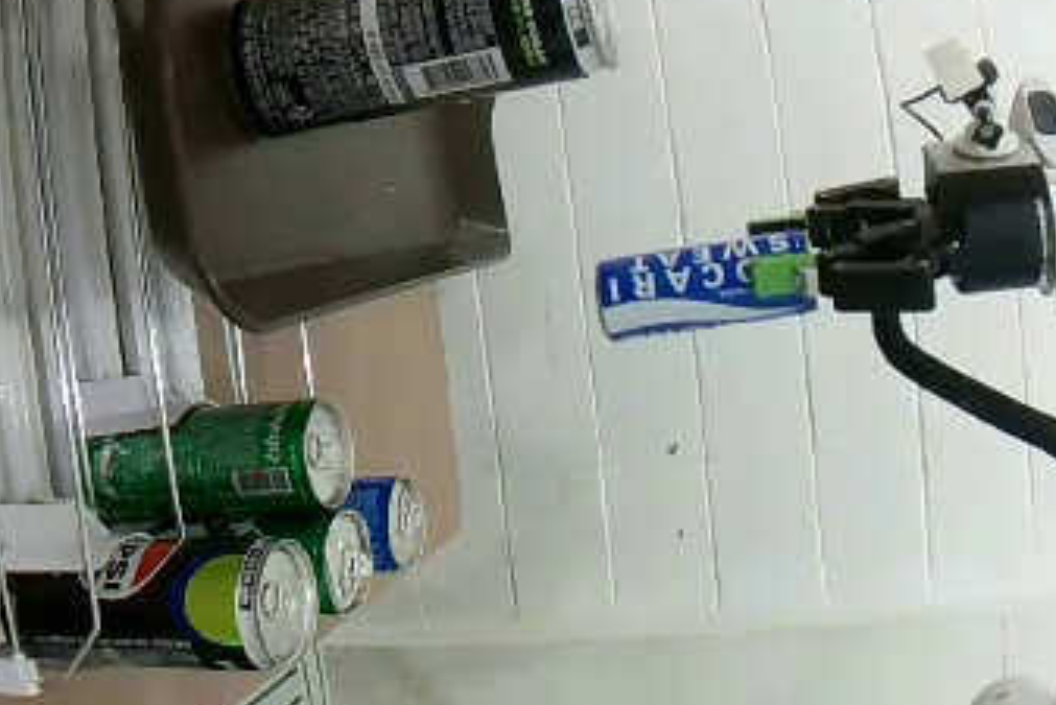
If this shot were printed on clear film and looked at from the front, would the black soda can at 490,14 appear on the right or left of the blue Pocari can at 700,286? Return JSON.
=> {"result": "left"}
For which would a laser rangefinder at the camera measure a longer light flight time: the black soda can at 490,14 or the blue Pocari can at 700,286? Return JSON.
=> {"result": "the blue Pocari can"}
Shifting the blue Pocari can at 700,286 which way, right or left in the camera view, would widen the horizontal gap between it and the black soda can at 490,14? Return JSON.
=> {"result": "right"}
